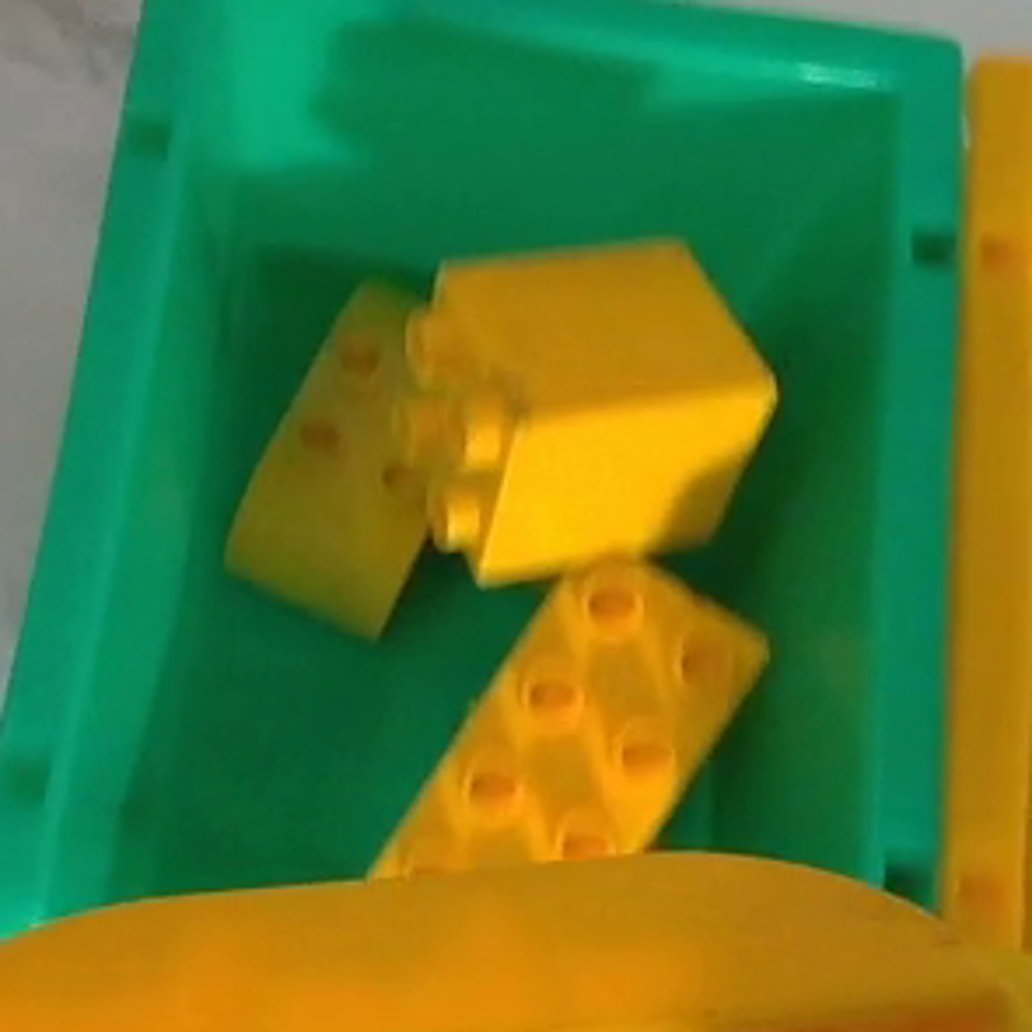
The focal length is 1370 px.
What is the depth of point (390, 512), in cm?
23.7
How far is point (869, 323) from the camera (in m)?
0.198
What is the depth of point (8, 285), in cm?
26.6
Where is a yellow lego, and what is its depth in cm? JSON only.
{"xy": [596, 404], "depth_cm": 17.7}
